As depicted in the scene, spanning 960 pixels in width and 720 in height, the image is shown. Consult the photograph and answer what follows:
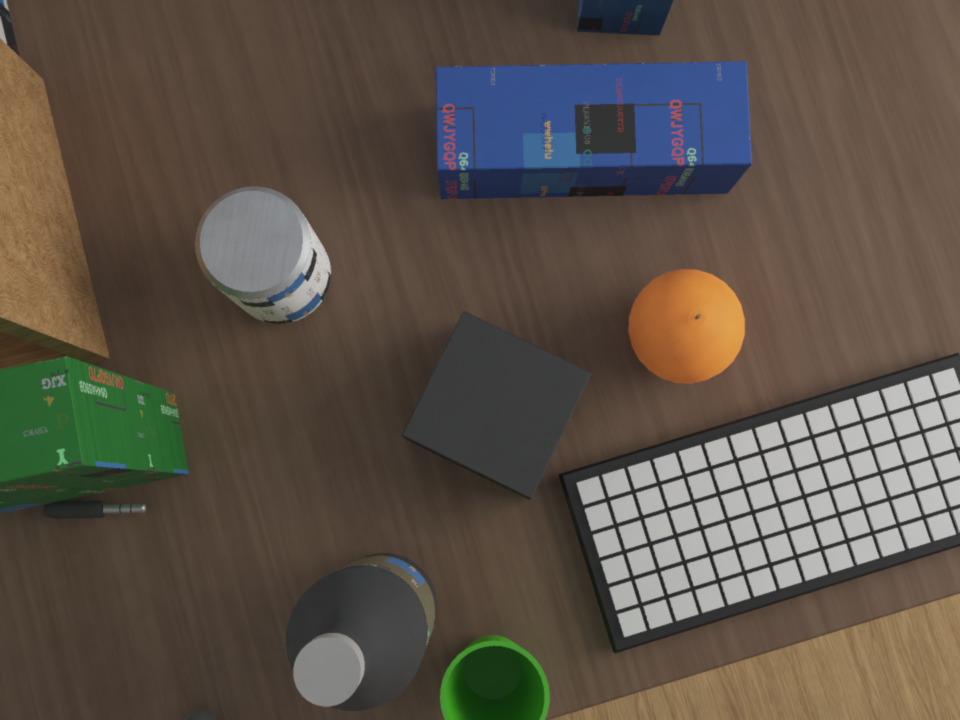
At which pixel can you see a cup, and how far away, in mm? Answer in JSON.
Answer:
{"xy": [494, 683], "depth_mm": 788}

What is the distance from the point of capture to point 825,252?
0.83 metres

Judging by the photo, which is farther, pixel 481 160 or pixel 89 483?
pixel 481 160

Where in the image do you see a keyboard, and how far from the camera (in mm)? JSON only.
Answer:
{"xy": [772, 504], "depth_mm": 794}

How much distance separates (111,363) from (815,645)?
3.207 ft

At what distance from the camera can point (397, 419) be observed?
0.81m

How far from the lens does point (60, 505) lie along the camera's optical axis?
2.611ft

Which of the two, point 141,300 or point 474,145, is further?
point 141,300

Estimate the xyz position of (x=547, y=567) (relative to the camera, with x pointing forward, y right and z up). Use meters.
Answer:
(0.802, 0.048, -0.148)

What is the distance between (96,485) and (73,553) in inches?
3.64

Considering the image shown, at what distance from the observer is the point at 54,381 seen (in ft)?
1.97

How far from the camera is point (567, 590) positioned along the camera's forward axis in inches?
31.51

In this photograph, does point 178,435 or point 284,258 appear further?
point 178,435

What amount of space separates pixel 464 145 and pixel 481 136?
13 millimetres

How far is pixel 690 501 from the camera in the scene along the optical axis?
2.606 feet

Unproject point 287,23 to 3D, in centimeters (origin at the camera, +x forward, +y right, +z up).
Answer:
(85.2, -14.6, 25.5)

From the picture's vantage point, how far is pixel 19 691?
791 mm

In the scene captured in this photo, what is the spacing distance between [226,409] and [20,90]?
10.37 inches

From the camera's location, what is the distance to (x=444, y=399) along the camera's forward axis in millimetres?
752
